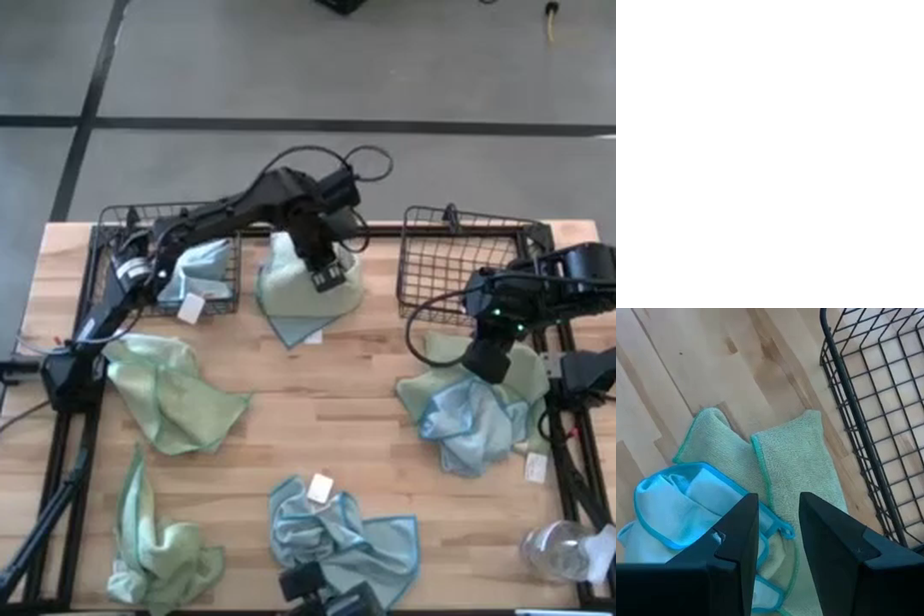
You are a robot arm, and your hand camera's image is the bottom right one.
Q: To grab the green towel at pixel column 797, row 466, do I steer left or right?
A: Right, no doubt.
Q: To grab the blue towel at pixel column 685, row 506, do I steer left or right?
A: Left, no doubt.
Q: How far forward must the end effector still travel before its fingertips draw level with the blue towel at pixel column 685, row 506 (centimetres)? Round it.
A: Roughly 15 centimetres.
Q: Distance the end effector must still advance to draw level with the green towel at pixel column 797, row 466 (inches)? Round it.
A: 7 inches.
